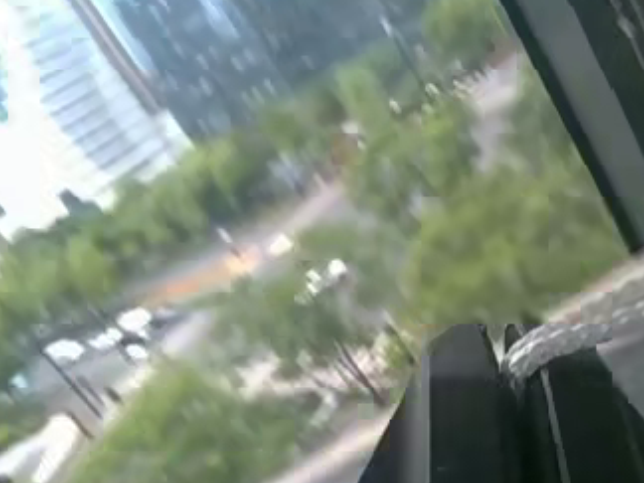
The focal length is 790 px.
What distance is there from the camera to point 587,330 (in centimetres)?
8.3

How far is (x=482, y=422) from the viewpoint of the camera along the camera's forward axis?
7.1 centimetres

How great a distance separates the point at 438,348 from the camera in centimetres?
8.2

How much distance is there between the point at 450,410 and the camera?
0.073 metres
